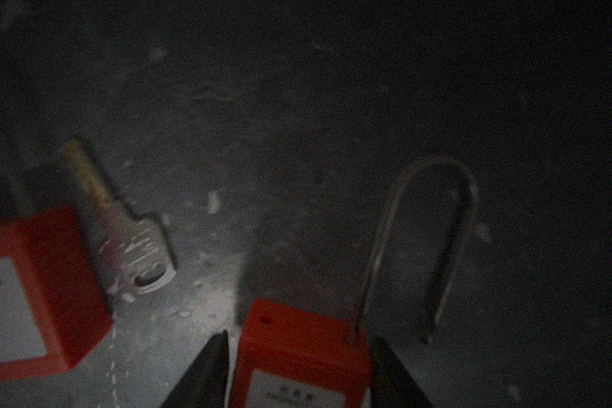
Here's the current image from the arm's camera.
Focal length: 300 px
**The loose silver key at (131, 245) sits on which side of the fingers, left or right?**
left

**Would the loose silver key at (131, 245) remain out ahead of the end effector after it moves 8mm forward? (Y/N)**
Y

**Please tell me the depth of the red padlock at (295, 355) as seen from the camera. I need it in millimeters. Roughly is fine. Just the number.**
80

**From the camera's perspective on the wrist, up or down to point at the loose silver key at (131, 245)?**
up

